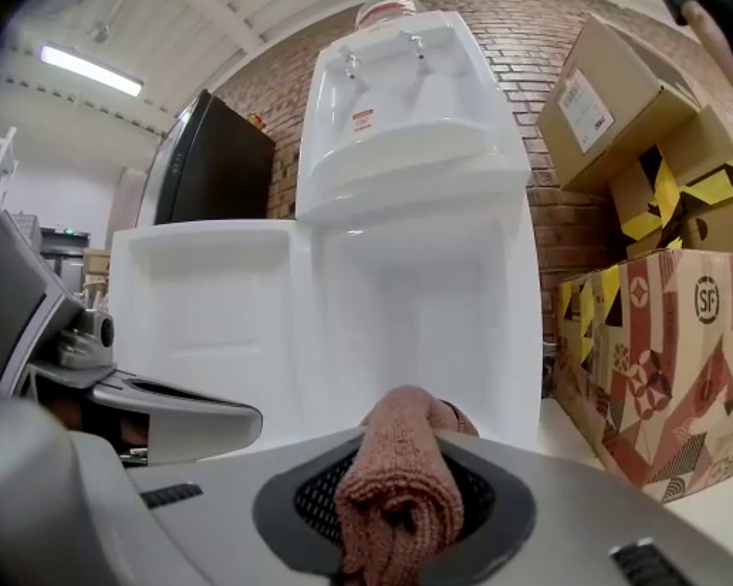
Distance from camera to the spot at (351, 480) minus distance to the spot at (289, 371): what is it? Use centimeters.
-24.7 cm
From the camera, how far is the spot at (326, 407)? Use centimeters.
28.4 cm
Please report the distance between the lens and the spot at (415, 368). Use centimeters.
41.1 cm
